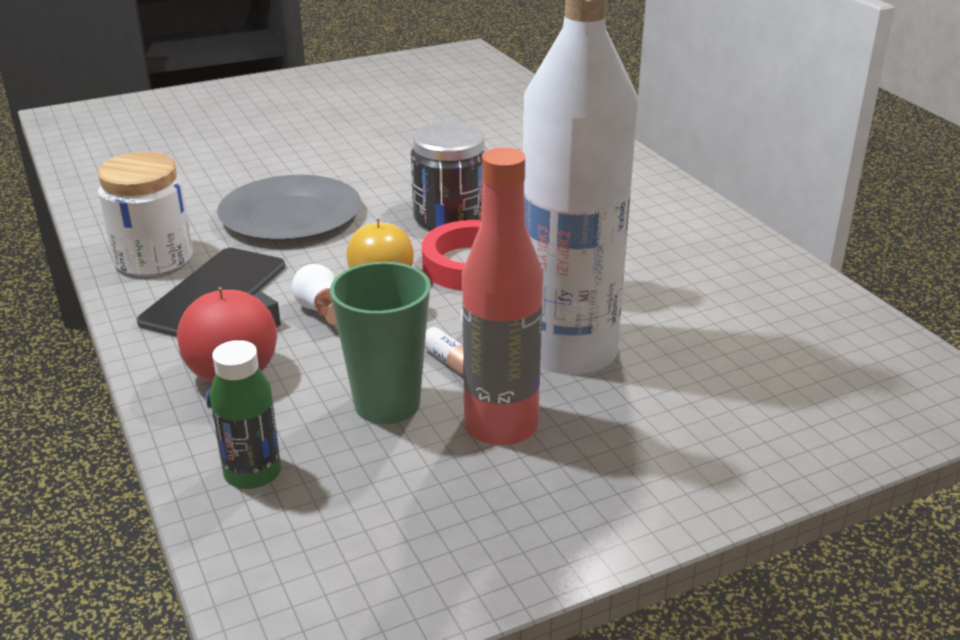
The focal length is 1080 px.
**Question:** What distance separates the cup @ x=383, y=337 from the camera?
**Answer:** 81.0 centimeters

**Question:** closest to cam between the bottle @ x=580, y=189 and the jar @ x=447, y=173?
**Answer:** The bottle

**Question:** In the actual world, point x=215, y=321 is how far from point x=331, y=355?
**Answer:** 11.9 centimeters

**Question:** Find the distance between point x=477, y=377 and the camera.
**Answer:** 81.6 centimeters

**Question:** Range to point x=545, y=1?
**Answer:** 430.8 centimeters

